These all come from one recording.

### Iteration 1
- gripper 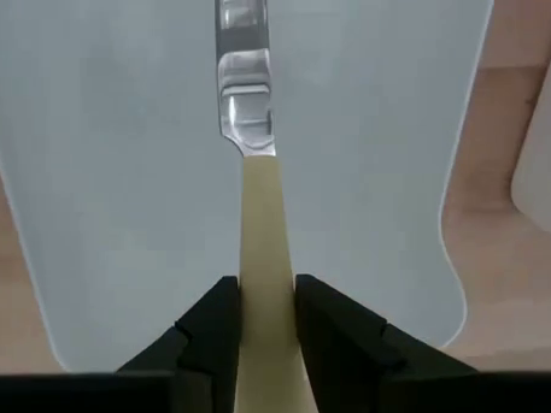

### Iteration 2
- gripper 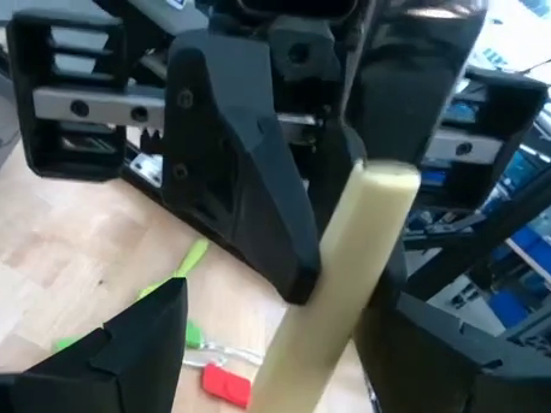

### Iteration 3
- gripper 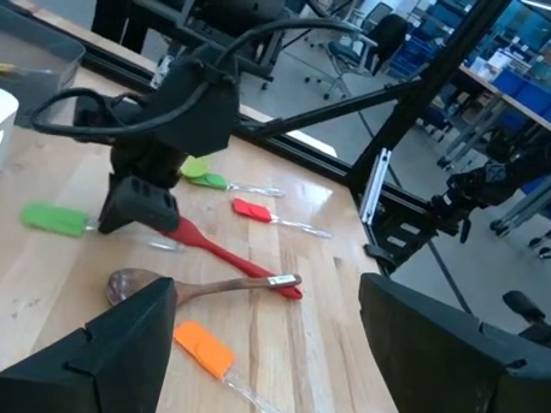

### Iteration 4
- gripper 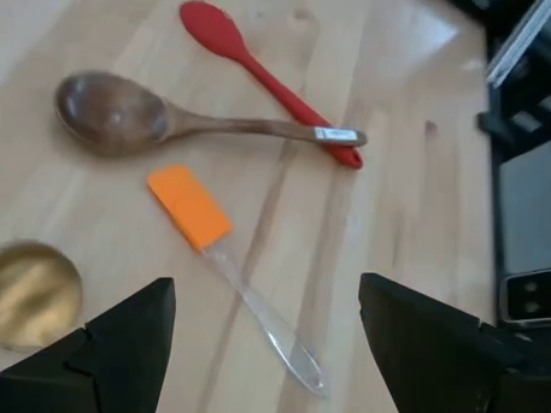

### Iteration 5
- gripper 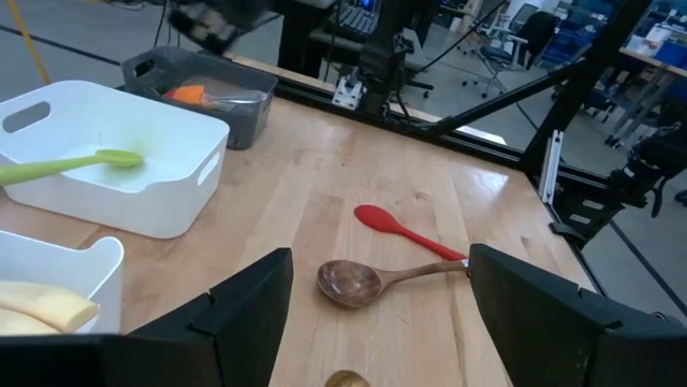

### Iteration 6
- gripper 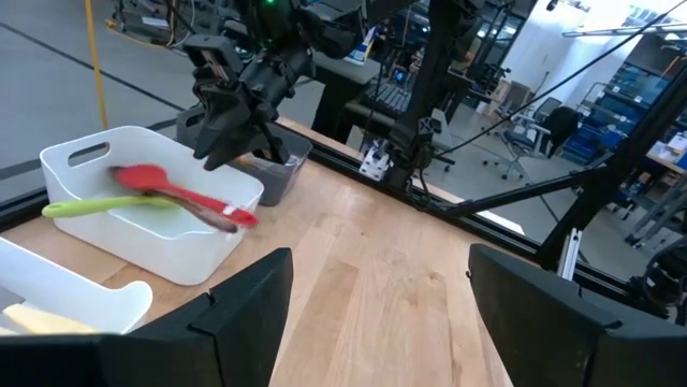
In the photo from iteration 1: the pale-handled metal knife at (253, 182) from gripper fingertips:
0.030 m
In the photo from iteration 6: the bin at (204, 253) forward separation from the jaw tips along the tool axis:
0.206 m
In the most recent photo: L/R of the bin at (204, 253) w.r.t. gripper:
Left
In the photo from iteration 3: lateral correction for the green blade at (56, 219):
Left
